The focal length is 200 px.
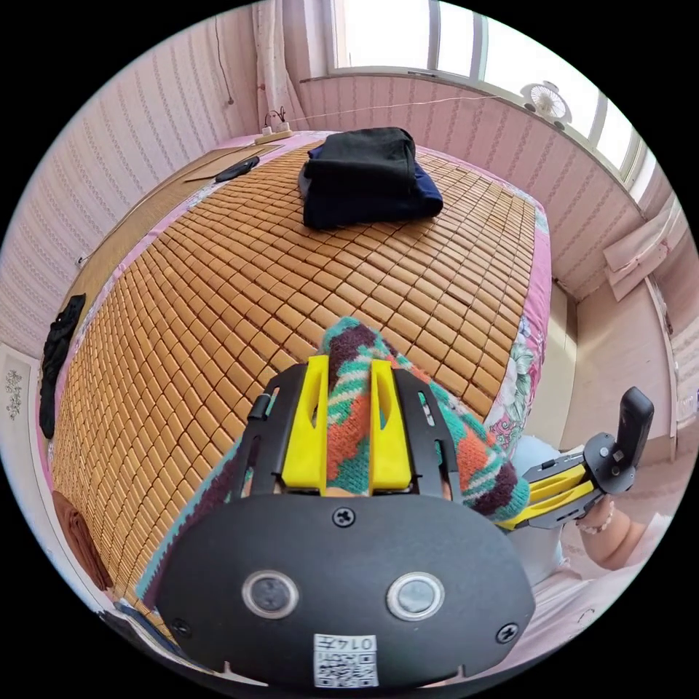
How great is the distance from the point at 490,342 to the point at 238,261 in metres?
0.46

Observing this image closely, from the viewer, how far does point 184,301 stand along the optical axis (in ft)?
1.01

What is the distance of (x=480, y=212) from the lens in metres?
0.38

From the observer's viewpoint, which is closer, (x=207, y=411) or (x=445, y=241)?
(x=207, y=411)

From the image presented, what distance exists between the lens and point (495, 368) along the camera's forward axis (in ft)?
0.81

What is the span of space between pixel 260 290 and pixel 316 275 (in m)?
0.09

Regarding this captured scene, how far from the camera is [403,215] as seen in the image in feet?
1.09

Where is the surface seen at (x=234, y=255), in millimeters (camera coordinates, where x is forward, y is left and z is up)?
(340, 232, 201)

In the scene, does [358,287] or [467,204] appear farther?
[467,204]

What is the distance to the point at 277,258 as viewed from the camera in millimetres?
327

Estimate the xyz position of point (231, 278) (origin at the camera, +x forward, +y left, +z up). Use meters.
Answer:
(0.316, 0.217, 0.140)

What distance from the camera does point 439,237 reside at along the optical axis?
0.34 m

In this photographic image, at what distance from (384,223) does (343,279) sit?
16.9 centimetres

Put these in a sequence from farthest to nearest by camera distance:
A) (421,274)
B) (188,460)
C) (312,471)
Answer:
(421,274)
(188,460)
(312,471)

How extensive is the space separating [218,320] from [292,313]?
13.0 cm

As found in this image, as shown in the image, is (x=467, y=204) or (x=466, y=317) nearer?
(x=466, y=317)

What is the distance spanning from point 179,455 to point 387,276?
418 mm

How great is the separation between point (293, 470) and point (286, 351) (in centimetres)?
21.7

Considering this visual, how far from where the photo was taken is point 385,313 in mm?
278

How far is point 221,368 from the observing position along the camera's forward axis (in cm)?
25.9

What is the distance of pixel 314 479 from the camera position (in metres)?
0.06

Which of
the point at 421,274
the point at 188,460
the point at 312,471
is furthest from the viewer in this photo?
the point at 421,274

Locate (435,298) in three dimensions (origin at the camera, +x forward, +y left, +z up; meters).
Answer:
(0.285, -0.125, 0.087)
